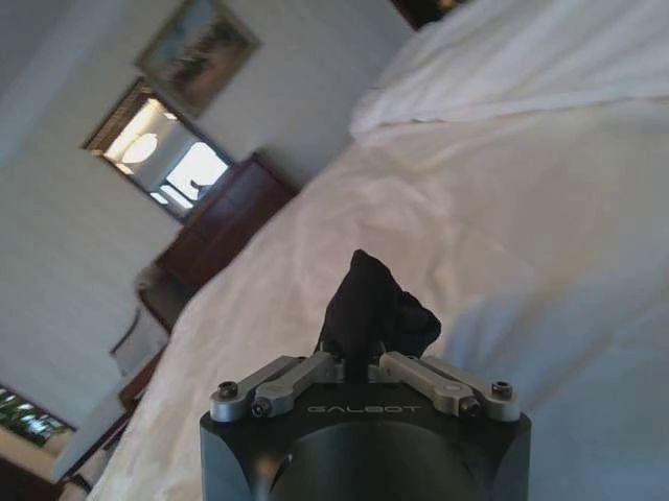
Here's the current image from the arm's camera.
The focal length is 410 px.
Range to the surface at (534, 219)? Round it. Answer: 35 cm.
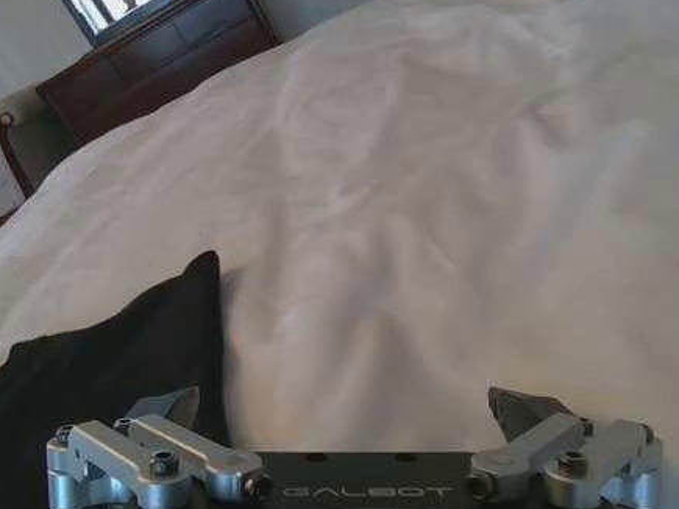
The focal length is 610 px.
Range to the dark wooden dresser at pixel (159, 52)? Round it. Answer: 292 cm.
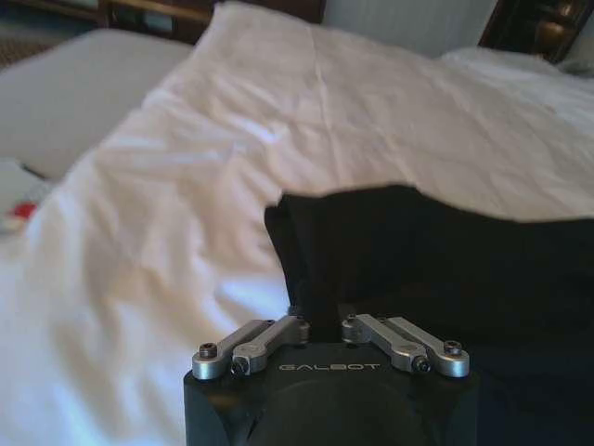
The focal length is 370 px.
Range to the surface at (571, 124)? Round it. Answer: 105 cm.
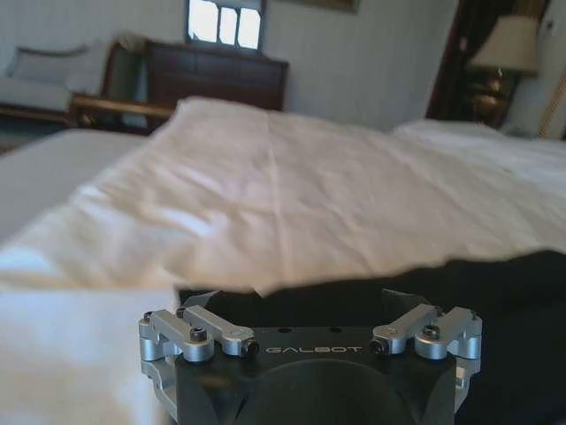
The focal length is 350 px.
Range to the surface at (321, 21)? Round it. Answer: 324 cm.
